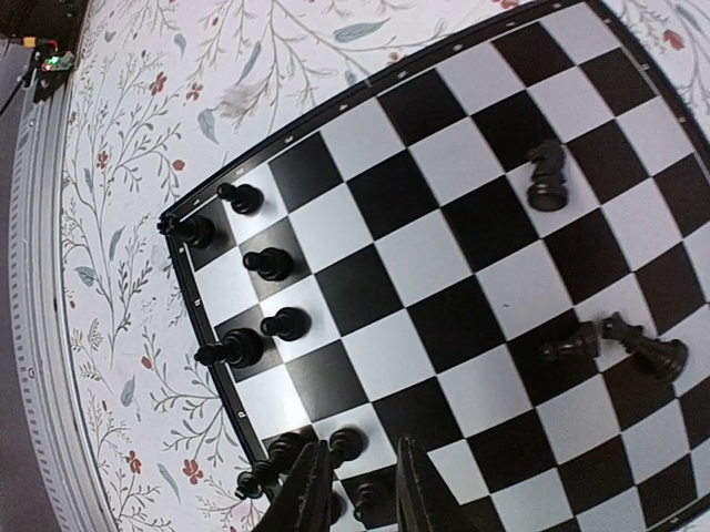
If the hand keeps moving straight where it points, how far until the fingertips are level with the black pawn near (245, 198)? 11 centimetres
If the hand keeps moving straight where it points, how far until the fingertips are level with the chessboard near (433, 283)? 8 centimetres
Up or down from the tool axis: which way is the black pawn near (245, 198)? Up
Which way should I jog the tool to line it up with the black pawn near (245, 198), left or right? Left
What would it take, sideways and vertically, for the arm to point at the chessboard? Right by 3 centimetres, up by 1 centimetre
